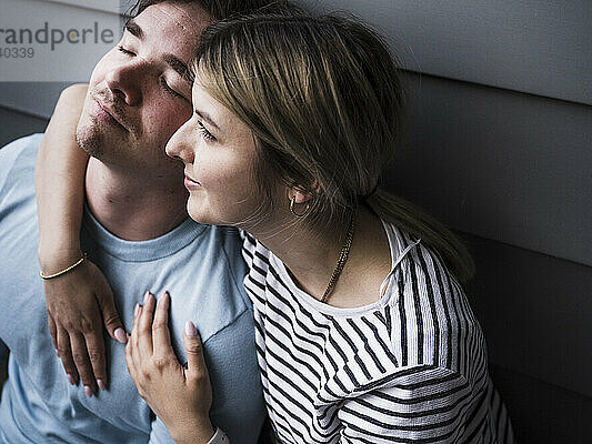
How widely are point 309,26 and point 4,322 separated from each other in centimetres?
76

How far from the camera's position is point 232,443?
4.18ft

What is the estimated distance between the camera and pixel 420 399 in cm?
101

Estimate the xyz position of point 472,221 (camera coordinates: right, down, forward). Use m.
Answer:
(0.29, 0.00, 1.27)

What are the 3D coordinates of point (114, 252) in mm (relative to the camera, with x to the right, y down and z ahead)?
(-303, 51, 1307)

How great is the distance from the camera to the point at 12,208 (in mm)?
1384

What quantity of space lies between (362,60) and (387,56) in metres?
0.06

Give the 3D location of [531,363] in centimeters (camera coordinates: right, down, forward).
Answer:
(40, 24, 134)

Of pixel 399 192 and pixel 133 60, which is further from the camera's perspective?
pixel 399 192

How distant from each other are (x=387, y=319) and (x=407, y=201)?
243 millimetres

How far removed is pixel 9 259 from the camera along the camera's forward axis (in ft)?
4.44

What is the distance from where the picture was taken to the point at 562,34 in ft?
3.55

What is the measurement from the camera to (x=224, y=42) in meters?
1.01

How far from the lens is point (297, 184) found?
104 cm

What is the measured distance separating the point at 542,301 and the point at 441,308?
0.32 m

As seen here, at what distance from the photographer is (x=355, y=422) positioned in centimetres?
106

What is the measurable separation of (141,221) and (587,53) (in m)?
0.72

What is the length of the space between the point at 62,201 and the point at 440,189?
2.02ft

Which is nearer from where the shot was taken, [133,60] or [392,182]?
[133,60]

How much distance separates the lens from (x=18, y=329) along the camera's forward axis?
53.1 inches
